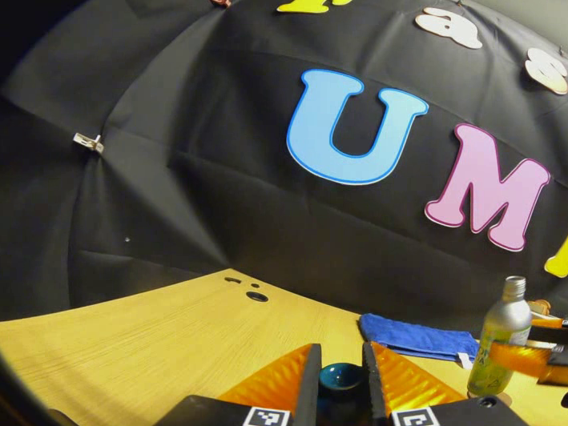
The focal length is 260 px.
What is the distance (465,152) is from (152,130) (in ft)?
2.757

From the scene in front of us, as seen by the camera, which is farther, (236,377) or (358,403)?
(236,377)

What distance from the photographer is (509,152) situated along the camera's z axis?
502mm

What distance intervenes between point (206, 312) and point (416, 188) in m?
0.564

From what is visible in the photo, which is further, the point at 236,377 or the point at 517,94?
the point at 517,94

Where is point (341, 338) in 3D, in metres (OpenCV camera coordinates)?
(0.108, 0.294, 0.461)

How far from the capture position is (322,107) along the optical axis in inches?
24.13

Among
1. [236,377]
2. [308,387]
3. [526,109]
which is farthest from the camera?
[526,109]

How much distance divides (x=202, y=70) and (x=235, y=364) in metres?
0.810

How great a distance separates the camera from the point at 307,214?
0.643 metres

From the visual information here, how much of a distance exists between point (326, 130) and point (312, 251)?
1.163 feet

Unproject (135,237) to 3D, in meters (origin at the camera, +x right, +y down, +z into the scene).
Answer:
(-0.416, 0.066, 0.625)

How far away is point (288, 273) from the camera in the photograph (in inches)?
27.08

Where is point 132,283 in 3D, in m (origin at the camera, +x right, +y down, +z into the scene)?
(-0.452, 0.214, 0.626)

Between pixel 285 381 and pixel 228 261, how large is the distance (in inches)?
26.32

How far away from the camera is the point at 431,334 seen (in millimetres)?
495

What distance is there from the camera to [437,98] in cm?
55.8

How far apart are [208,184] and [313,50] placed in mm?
528

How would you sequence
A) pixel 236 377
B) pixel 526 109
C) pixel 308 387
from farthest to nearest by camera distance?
1. pixel 526 109
2. pixel 236 377
3. pixel 308 387

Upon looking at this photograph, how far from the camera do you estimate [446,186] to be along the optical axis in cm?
54.9

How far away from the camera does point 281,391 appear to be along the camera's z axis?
0.272 feet

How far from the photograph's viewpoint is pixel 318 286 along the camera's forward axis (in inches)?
26.25

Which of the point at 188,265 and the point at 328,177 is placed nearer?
the point at 328,177
